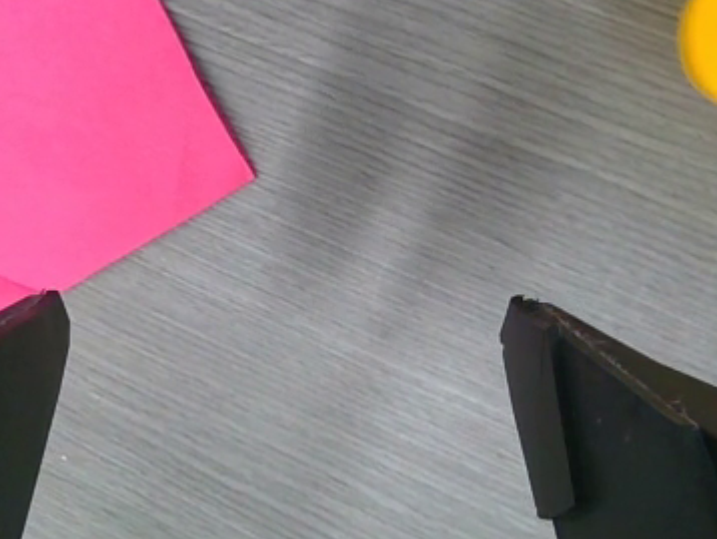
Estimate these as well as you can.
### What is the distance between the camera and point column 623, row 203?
250 millimeters

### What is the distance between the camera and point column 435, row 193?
258 millimeters

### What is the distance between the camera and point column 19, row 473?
125 millimeters

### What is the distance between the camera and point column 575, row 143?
248 millimeters

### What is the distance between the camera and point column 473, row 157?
253 millimeters

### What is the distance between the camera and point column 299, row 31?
253 millimeters

